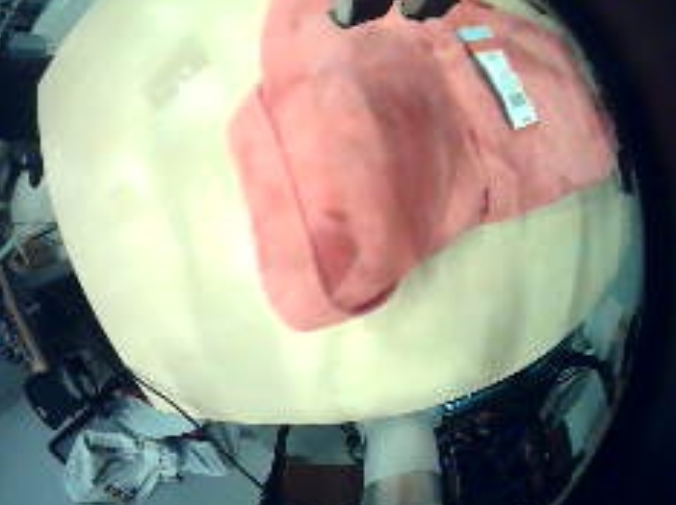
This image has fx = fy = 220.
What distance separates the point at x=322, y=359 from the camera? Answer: 21.1 cm
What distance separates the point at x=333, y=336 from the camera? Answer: 20.3 cm
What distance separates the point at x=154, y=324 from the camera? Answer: 20.1 cm
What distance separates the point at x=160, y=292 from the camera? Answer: 18.9 cm
